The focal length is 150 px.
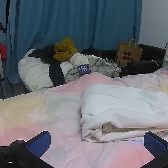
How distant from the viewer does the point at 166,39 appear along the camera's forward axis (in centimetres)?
158.1

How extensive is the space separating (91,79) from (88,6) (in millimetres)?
1239

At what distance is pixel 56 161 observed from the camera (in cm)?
32.5

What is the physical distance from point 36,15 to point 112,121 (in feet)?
4.679

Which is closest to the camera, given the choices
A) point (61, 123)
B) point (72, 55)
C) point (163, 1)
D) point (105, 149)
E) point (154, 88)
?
point (105, 149)

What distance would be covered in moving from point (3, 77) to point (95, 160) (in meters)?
1.199

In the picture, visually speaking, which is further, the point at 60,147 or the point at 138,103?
the point at 138,103

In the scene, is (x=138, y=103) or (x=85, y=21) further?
(x=85, y=21)

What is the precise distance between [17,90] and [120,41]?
1437 mm

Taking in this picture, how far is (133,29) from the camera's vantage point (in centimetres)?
194.3

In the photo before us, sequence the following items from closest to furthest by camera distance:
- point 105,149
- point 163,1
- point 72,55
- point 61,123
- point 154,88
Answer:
point 105,149 < point 61,123 < point 154,88 < point 72,55 < point 163,1

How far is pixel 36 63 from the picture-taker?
1243mm

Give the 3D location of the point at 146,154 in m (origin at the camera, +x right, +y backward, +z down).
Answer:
(0.166, -0.334, 0.188)

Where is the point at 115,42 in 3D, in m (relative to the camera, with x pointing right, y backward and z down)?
(0.409, -1.888, -0.564)

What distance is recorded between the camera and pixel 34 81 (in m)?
1.059

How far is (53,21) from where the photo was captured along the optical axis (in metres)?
1.477

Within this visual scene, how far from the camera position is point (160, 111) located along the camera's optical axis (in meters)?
0.420

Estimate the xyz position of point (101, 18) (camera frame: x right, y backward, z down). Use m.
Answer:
(0.192, -1.680, -0.810)

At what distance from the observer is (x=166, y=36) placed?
5.151 ft

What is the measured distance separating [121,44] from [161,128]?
1445mm

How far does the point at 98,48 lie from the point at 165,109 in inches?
58.41

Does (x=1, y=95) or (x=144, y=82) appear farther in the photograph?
(x=1, y=95)

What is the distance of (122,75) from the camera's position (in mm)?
1418
